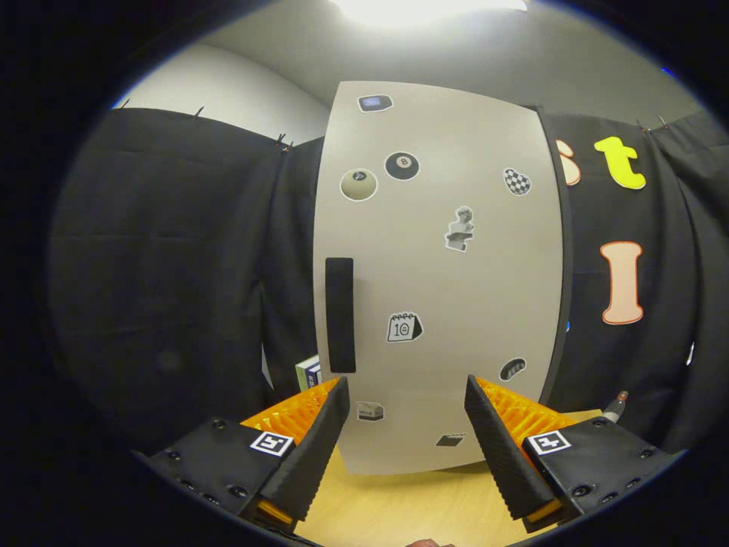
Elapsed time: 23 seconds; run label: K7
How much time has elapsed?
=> The elapsed time is 23 seconds.
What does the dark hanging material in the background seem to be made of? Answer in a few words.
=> Fabric, like a curtain
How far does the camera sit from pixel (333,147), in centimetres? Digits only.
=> 26.7
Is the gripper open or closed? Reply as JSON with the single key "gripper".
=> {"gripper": "open"}
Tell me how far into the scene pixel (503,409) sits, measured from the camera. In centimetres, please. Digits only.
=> 9.1
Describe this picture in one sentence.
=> A gripper with orange and black fingers faces a pale grey panel with a black handle and several stickers, with dark curtains hanging behind it.
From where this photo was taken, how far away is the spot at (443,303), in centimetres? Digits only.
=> 27.8
